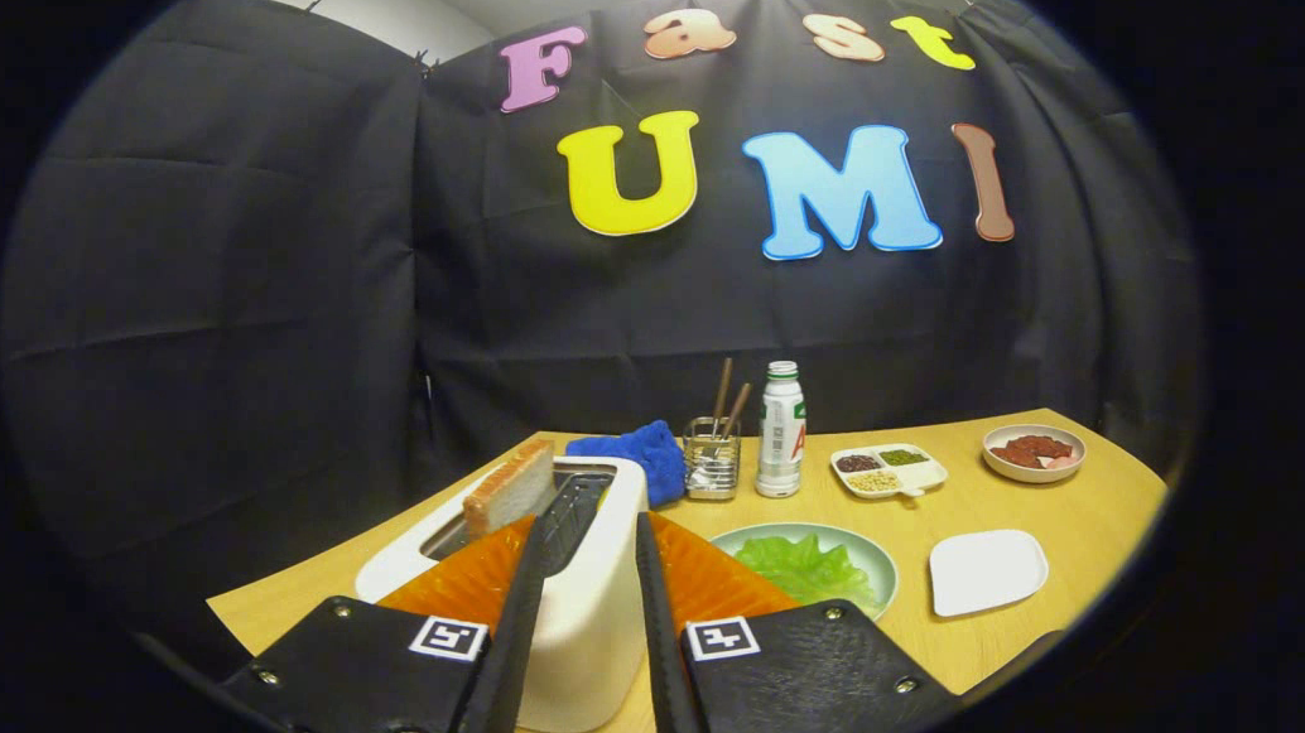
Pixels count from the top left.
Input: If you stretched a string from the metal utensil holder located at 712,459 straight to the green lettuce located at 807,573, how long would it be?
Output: About 246 mm.
